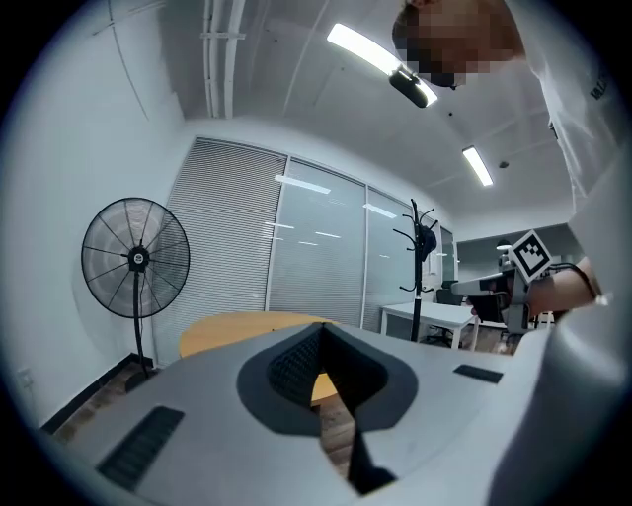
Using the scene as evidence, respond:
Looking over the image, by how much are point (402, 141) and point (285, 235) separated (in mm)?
2534

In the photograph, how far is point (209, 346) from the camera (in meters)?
0.488

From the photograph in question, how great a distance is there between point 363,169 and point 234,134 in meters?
1.714

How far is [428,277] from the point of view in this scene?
2.323 meters

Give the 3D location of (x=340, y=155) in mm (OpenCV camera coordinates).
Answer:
(283, -1292, 1788)

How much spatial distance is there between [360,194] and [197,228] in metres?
1.868

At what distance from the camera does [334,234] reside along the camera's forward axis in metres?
1.621

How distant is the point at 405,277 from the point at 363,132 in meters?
2.384

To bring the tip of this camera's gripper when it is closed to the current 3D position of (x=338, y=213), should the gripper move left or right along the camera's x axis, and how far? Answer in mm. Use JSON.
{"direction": "right", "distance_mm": 211}

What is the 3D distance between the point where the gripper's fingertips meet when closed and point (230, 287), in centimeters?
133.1

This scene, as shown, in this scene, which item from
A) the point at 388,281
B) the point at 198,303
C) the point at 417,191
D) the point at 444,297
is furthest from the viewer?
the point at 417,191

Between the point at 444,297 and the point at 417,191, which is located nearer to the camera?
the point at 444,297

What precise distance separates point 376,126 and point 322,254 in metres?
2.236

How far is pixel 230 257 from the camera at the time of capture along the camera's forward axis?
3.900 ft

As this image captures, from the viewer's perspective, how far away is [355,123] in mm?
1859

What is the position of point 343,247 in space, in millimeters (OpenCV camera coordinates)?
(270, -46, 1650)

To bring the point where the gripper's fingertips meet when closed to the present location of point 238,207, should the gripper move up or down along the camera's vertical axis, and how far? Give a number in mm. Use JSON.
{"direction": "up", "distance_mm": 467}

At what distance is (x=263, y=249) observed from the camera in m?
1.312

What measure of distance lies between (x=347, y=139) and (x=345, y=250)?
165.8 cm

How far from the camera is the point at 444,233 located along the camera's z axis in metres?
2.854

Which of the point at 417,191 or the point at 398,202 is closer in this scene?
the point at 398,202

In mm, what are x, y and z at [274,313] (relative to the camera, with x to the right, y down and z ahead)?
(-363, 502, 1122)

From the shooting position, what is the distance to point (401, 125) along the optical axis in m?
1.741

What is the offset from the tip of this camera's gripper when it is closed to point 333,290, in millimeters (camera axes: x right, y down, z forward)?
(143, 355, 1436)

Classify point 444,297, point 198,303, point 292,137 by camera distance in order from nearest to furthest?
point 198,303 → point 292,137 → point 444,297

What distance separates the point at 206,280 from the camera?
3.559ft
